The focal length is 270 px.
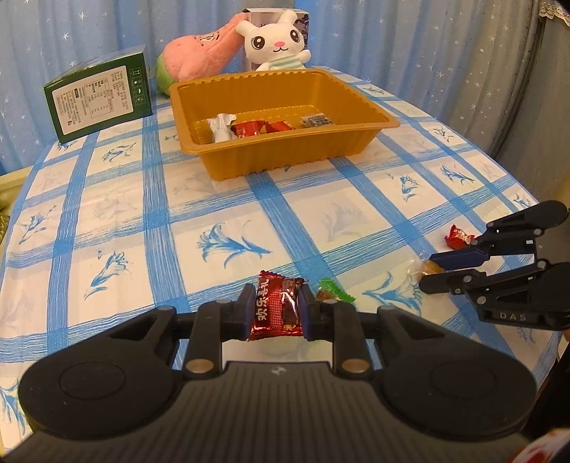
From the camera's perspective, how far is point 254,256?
0.231 m

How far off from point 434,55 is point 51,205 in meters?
1.222

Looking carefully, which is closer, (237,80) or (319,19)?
(237,80)

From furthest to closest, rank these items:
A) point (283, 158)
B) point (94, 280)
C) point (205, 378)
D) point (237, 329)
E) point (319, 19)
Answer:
point (319, 19)
point (283, 158)
point (94, 280)
point (237, 329)
point (205, 378)

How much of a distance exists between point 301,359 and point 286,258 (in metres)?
0.091

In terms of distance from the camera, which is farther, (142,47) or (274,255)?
(142,47)

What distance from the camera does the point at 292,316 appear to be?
0.470ft

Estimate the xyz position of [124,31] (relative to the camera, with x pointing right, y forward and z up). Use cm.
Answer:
(-47.3, 54.9, 59.5)

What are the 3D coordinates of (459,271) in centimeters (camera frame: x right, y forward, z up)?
(14.6, 17.6, -3.8)

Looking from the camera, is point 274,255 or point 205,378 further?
point 274,255

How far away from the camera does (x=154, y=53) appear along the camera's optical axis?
61.6 centimetres

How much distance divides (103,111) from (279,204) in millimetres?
386

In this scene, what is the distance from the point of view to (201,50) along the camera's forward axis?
45.1 cm

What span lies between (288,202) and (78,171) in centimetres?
31.2

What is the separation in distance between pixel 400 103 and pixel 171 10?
0.689 meters

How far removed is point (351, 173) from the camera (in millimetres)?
325

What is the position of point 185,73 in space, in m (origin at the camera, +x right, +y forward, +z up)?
(-0.176, 0.423, 0.287)

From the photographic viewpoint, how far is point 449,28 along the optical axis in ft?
2.150

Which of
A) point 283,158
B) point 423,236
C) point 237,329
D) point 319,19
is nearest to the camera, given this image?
point 237,329

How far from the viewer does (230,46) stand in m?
0.475

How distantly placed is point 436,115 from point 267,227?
112.3cm

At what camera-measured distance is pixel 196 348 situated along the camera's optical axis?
0.067 metres

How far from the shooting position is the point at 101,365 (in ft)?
0.167
